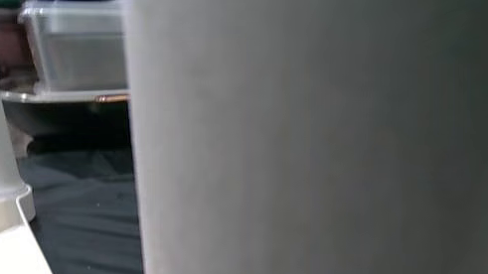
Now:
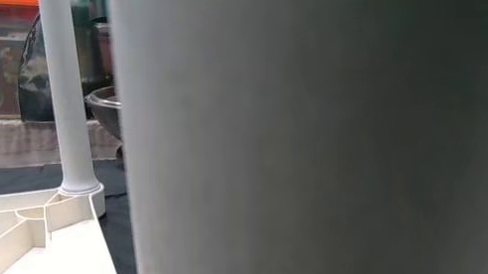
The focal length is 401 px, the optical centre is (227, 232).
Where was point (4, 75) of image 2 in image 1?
out of view
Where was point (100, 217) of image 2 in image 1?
[31, 222]
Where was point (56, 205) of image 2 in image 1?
out of view
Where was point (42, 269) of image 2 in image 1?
out of view
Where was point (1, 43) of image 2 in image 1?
out of view
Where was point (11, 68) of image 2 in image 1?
out of view
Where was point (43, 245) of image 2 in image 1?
out of view
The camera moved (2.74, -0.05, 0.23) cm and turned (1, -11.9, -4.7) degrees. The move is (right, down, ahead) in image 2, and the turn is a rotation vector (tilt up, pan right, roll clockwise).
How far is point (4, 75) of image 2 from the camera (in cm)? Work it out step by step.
In image 1: out of view, so can't triangulate
Depth by eye ≈ 89.4 cm
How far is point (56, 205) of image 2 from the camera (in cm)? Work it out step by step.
In image 1: out of view, so can't triangulate
Depth by eye ≈ 41.4 cm
